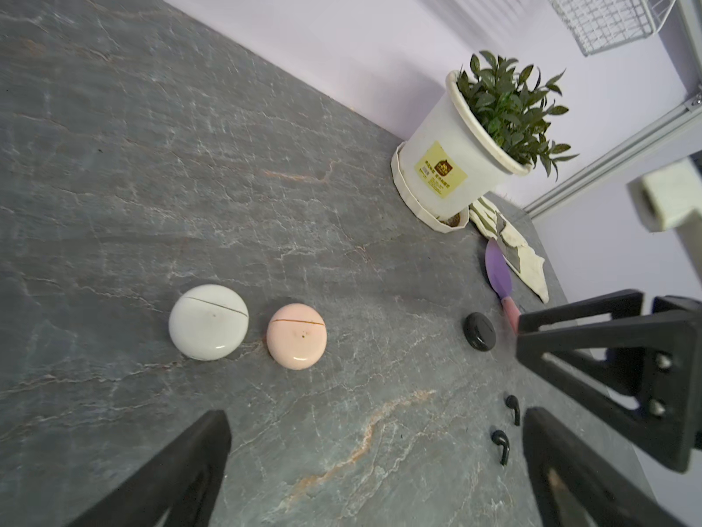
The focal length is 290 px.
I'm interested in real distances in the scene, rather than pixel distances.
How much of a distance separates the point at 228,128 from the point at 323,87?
212 millimetres

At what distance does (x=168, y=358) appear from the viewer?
204mm

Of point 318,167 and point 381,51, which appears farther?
point 381,51

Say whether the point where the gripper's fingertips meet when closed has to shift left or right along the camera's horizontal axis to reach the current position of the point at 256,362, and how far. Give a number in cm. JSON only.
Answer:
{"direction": "left", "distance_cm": 7.7}

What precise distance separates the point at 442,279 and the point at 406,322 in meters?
0.108

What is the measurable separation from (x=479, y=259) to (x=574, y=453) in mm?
465

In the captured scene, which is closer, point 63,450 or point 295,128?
point 63,450

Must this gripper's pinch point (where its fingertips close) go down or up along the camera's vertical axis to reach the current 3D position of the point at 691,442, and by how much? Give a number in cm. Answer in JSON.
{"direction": "down", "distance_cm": 2.4}

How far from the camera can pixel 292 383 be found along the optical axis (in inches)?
9.48

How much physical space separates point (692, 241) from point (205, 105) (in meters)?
0.400

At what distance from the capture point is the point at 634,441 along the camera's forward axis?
134 mm

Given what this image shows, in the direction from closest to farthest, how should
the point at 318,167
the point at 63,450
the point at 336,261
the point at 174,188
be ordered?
the point at 63,450 → the point at 174,188 → the point at 336,261 → the point at 318,167

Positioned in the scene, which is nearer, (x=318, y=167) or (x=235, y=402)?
(x=235, y=402)

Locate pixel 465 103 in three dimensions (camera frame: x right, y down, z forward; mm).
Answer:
(137, -178, 343)

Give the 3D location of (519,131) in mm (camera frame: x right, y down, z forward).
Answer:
(201, -146, 337)

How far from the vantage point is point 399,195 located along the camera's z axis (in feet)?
1.464

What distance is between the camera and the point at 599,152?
2.137 feet

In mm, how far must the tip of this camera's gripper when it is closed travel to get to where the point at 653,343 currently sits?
141

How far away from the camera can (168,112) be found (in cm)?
28.9

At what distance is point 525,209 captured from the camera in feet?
2.630

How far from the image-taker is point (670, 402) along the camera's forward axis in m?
0.126

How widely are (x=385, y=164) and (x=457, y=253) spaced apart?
0.176 meters

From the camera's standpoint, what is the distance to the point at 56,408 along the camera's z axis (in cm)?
16.9

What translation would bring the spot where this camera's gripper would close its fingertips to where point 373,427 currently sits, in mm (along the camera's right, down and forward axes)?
(15, 85, 166)

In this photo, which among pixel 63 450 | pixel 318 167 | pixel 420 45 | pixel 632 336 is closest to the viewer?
pixel 632 336

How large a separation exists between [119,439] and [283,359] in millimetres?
99

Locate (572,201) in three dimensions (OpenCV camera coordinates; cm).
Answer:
(57.8, -15.1, 73.2)
